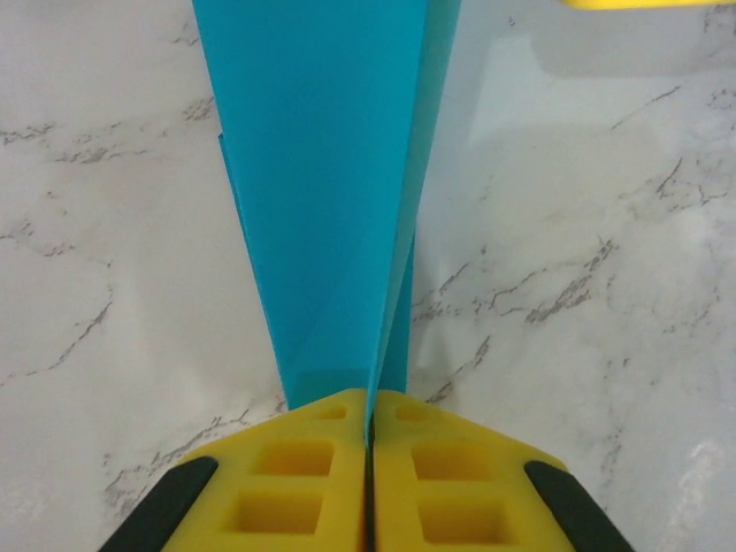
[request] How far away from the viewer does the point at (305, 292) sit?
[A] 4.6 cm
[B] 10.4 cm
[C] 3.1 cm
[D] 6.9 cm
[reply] [B] 10.4 cm
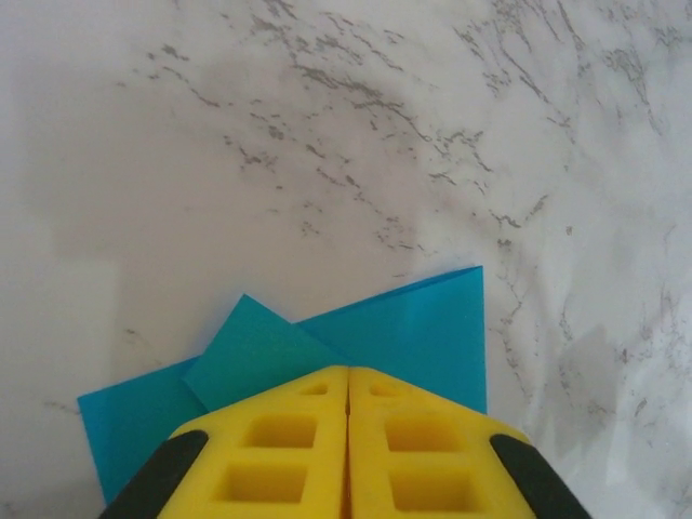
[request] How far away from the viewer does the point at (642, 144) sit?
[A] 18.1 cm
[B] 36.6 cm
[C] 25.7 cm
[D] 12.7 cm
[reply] [A] 18.1 cm
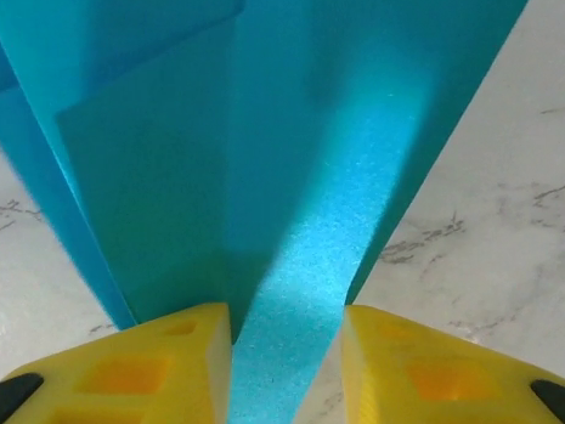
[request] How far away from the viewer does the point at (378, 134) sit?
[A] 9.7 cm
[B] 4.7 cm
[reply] [A] 9.7 cm
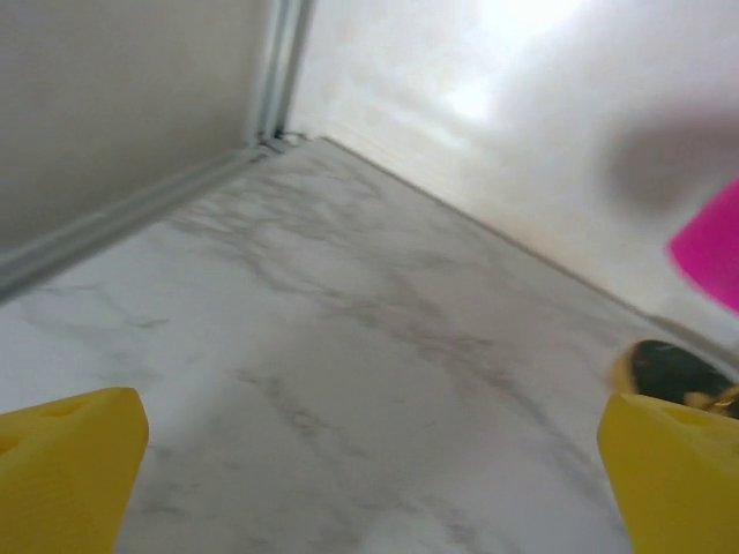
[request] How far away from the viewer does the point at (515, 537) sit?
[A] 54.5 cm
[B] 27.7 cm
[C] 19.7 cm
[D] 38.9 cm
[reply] [B] 27.7 cm
